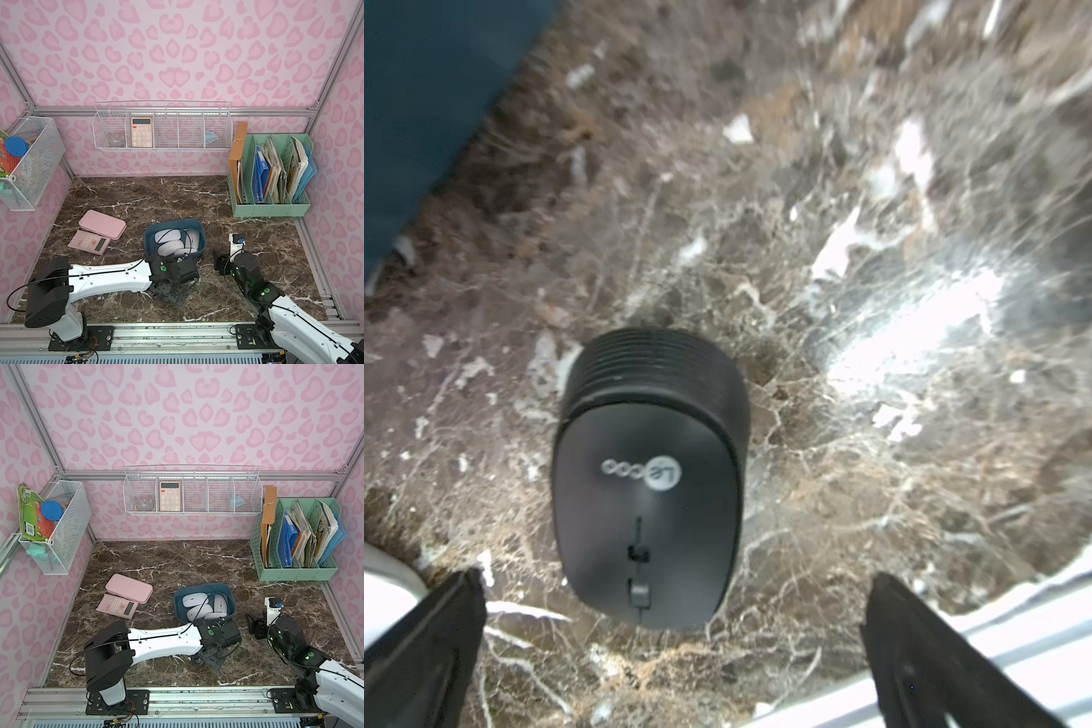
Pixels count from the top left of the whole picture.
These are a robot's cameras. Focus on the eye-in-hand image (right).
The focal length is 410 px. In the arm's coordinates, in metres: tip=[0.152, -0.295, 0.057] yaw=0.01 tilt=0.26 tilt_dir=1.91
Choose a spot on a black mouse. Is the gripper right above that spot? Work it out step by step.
Black mouse: at (649, 479)
Going straight down, the gripper lands at: (675, 540)
Error right in the image ≈ -0.008 m
Error up in the image ≈ 0.019 m
Image right, in the arm's axes = (cos(yaw), sin(yaw)) = (cos(0.01), sin(0.01)) = (1.000, 0.010)
Image up, in the arm's axes = (-sin(yaw), cos(yaw)) = (-0.010, 1.000)
Move = error right · image right + error up · image up = -0.008 · (1.000, 0.010) + 0.019 · (-0.010, 1.000) = (-0.008, 0.019) m
New position = tip + move = (0.152, -0.295) + (-0.008, 0.019) = (0.144, -0.276) m
Distance to move = √((-0.008)² + 0.019²) = 0.021 m
Lined up (within 0.02 m)? 0.021 ≥ 0.02, so no
